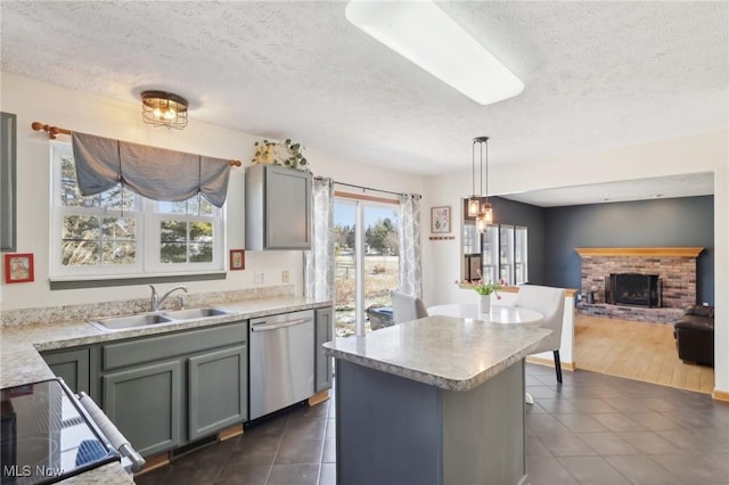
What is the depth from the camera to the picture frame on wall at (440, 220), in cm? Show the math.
Edge pixels: (440, 206), (440, 234)
True size across the line of sight ~ 39.9 cm
Apparent size = 234 - 206 = 28 px
Focal length ~ 380 px
Depth = focal length * true size / apparent size = 380 * 39.9 / 28 = 541.5 cm
